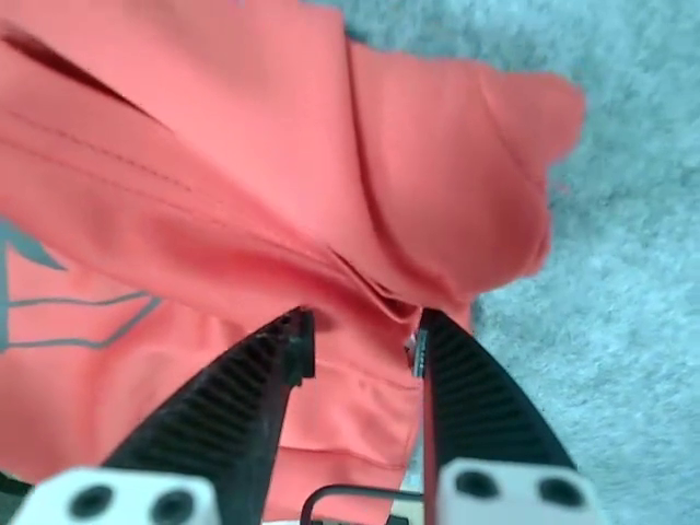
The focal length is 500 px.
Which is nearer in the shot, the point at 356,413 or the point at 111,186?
the point at 111,186

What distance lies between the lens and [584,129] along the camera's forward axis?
0.376 ft

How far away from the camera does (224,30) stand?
0.103 metres

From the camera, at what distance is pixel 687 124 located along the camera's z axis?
0.370 feet

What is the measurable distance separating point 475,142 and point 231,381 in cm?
7.2

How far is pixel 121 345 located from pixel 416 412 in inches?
3.92

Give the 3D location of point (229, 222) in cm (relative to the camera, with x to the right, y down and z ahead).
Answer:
(-3.1, -0.9, 13.3)

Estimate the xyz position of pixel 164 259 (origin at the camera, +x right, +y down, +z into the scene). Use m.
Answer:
(-0.050, 0.001, 0.138)

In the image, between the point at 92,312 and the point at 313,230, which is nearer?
the point at 313,230

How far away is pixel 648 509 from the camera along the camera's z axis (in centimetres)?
22.3

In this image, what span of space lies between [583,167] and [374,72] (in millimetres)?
57

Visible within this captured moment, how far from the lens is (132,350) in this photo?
0.525ft

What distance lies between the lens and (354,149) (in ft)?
0.366

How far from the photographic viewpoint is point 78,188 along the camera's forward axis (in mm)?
130

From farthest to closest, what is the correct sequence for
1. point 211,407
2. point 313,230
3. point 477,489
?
1. point 313,230
2. point 211,407
3. point 477,489

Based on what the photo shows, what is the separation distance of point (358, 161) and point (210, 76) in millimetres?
37

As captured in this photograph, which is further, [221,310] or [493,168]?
[221,310]

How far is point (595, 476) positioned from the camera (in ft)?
0.678

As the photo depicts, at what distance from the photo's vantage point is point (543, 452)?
0.264 feet

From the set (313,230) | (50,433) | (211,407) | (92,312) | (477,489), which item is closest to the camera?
(477,489)

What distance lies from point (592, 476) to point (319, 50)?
0.201 m

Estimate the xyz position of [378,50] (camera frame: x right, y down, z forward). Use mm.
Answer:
(7, -42, 103)

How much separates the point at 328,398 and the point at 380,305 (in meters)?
0.048
